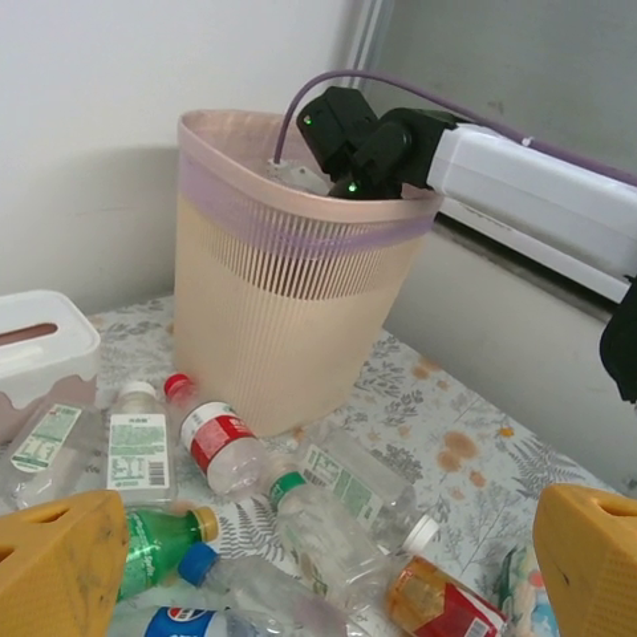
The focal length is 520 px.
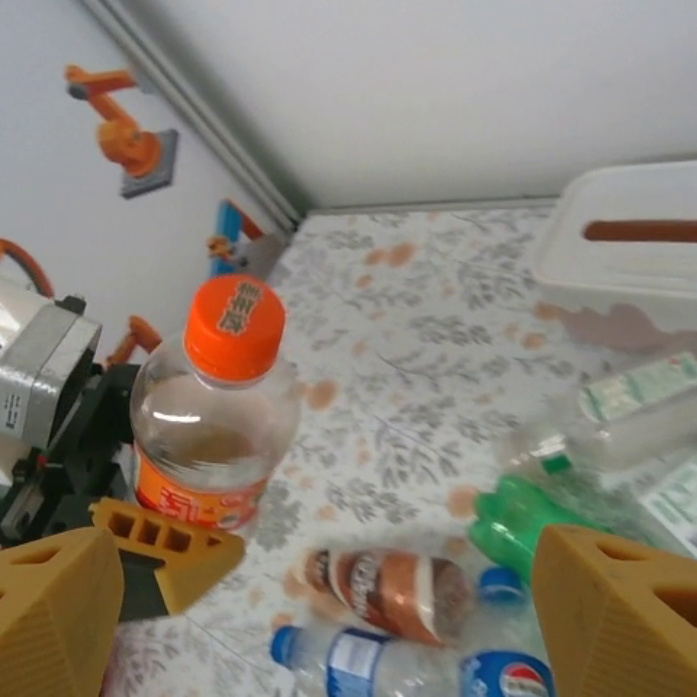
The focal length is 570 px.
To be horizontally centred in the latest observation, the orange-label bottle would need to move right.
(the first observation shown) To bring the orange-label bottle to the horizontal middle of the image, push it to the left.
